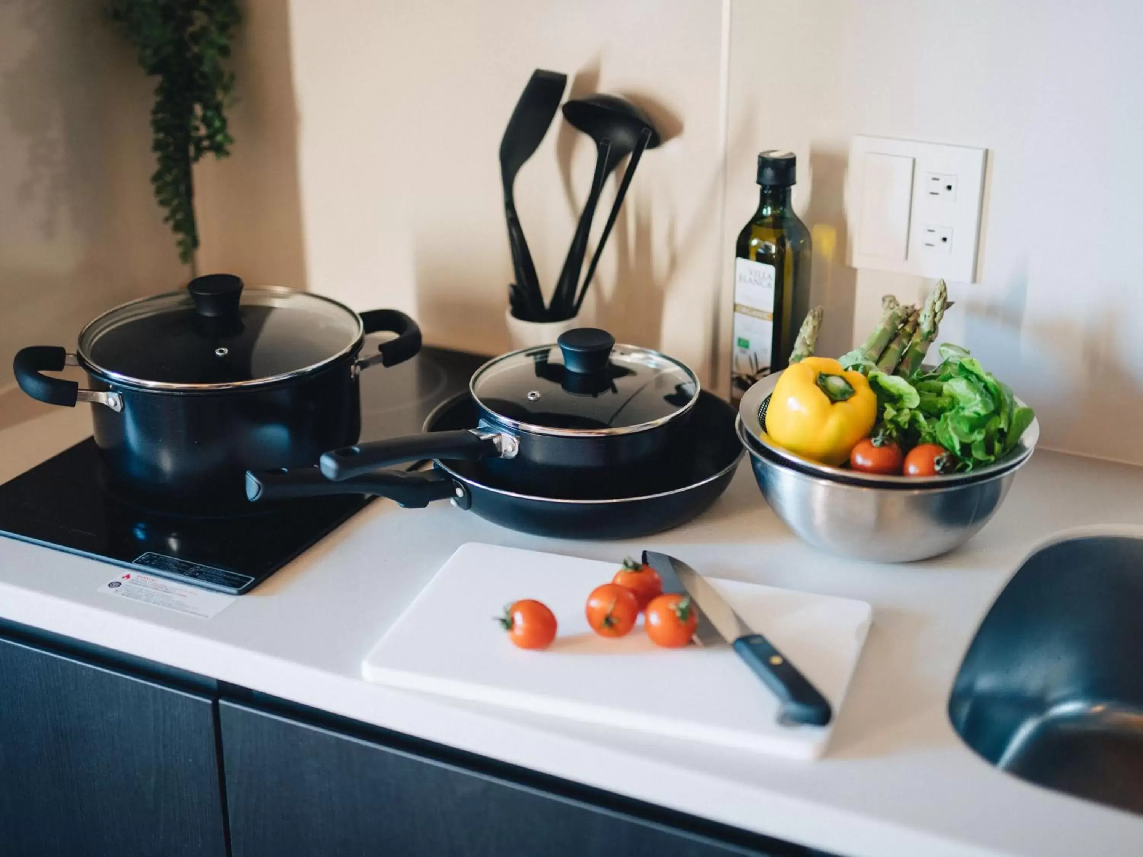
Pixel <830, 42> lies at a distance from the black spatula near <510, 165> of about 0.3 metres.
Comparing the olive oil bottle and the stainless steel mixing bowl near <878, 509>, the more distant object is the olive oil bottle.
Of the black spatula and the black cooking pot near <216, 384>, the one nearer the lens is the black cooking pot.
The segment joining the olive oil bottle near <769, 279> and the black cooking pot near <216, 384> has a length of 0.5 metres.
In the depth comparison of pixel <985, 583> and pixel <272, 83>, the closer one is pixel <985, 583>.
